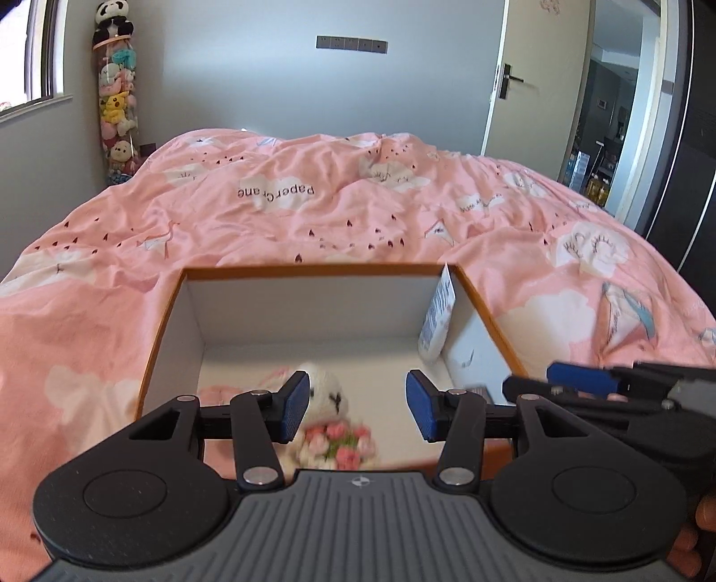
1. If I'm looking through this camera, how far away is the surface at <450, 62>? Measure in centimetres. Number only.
171.0
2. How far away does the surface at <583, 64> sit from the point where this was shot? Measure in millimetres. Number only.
1609
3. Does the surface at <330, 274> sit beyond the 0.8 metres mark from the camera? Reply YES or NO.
NO.
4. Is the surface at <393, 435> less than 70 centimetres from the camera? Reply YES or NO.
YES.
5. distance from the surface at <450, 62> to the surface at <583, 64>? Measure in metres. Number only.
1.132
